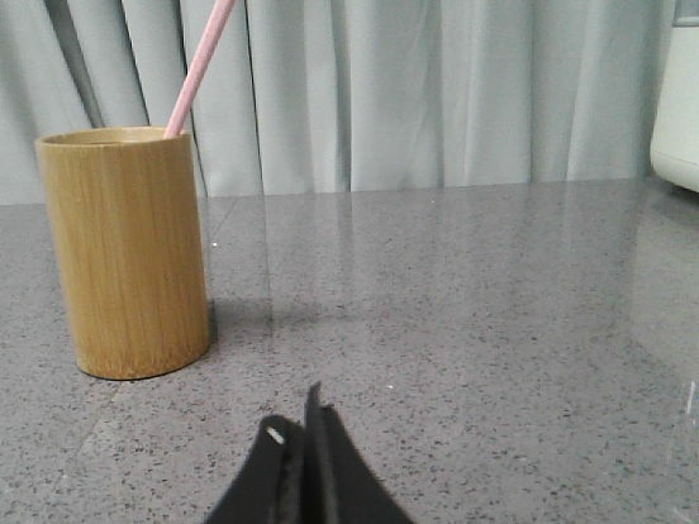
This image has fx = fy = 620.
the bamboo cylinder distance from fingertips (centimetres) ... 23
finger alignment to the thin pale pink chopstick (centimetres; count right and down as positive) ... (-5, -6)
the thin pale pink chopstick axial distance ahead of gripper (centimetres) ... 24
